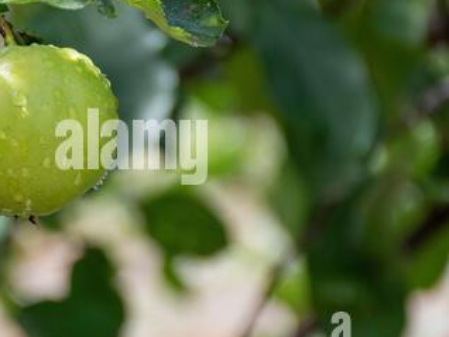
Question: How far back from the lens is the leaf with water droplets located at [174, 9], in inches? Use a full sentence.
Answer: The z-distance from the camera to the leaf with water droplets located at [174, 9] is 21.6 in.

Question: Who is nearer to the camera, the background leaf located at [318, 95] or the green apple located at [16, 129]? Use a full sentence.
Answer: Of the green apple located at [16, 129] and the background leaf located at [318, 95], the one nearer the lens is the green apple.

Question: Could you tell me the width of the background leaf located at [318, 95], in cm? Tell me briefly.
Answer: The background leaf located at [318, 95] is roughly 4.7 cm across.

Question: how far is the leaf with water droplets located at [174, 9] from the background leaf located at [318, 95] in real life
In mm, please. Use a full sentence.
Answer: The background leaf located at [318, 95] and the leaf with water droplets located at [174, 9] are 365 mm apart.

